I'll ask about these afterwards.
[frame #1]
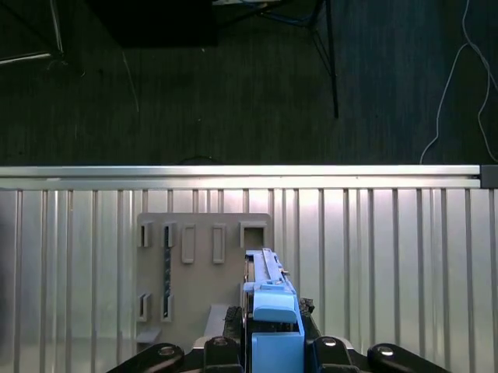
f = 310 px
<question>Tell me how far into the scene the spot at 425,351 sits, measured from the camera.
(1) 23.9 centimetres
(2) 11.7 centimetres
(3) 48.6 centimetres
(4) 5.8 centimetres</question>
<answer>3</answer>
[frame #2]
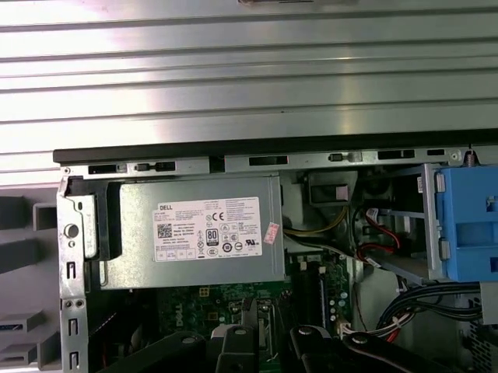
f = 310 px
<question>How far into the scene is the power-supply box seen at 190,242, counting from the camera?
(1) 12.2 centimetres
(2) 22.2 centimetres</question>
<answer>2</answer>
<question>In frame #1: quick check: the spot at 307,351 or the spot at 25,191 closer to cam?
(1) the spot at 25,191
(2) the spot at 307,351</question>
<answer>2</answer>
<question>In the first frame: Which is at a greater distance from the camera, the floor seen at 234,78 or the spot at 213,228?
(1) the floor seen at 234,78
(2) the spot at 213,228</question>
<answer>1</answer>
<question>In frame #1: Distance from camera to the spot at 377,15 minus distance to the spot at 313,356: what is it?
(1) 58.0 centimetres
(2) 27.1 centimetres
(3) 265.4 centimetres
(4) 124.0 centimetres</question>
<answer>4</answer>
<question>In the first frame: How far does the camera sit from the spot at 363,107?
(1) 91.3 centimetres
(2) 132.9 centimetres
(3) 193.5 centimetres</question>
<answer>2</answer>
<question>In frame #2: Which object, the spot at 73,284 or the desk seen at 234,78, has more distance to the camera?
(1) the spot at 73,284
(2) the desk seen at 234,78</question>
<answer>2</answer>
